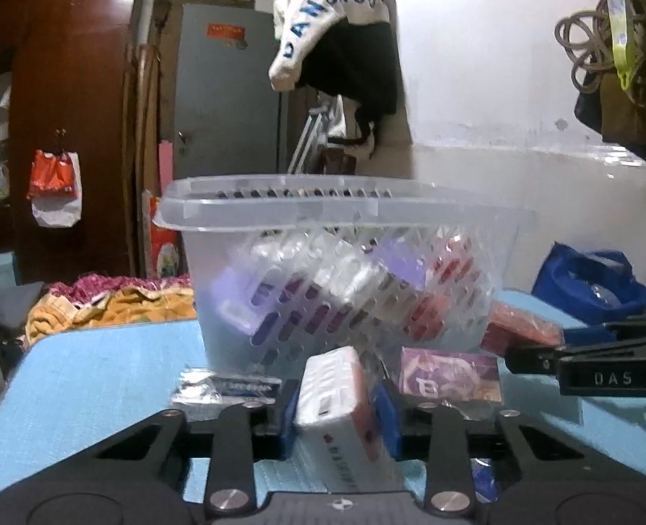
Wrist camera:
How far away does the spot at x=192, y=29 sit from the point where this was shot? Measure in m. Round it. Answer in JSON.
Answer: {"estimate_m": 2.18}
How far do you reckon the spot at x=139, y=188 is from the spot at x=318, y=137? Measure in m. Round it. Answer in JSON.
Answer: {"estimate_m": 1.29}
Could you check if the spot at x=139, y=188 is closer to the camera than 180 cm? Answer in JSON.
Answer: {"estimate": false}
